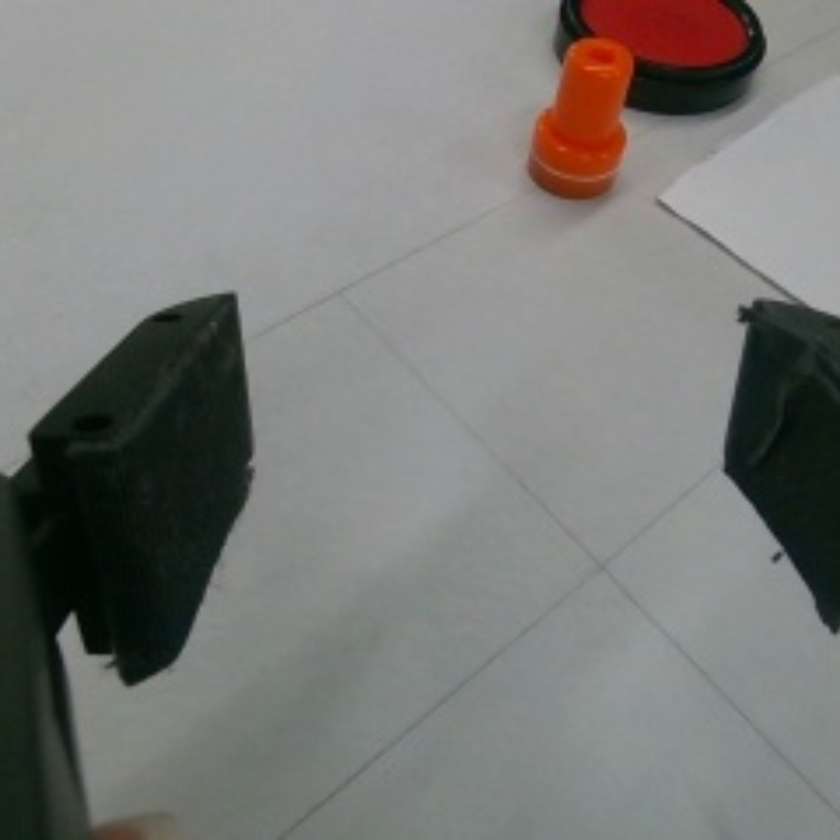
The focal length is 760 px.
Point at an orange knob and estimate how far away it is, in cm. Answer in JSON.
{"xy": [579, 131], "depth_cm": 20.3}
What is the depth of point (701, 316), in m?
0.195
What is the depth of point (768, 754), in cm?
13.7
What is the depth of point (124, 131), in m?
0.216
